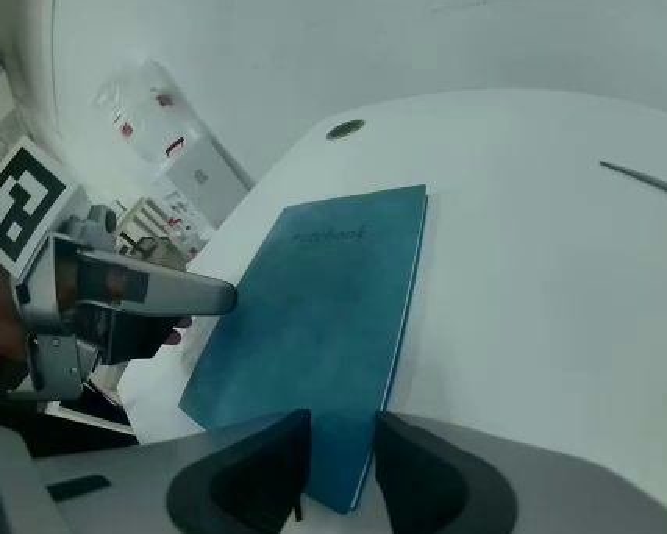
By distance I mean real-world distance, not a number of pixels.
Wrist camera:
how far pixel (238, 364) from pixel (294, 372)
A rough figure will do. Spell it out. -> four centimetres
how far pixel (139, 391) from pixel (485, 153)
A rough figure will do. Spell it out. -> forty-two centimetres
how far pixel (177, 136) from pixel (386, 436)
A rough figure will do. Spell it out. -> one hundred twenty-eight centimetres
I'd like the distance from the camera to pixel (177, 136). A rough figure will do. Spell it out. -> ninety centimetres
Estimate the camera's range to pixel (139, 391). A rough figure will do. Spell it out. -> nineteen centimetres
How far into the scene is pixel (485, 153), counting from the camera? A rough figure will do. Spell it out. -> nineteen centimetres
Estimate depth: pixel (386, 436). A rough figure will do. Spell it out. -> eight centimetres
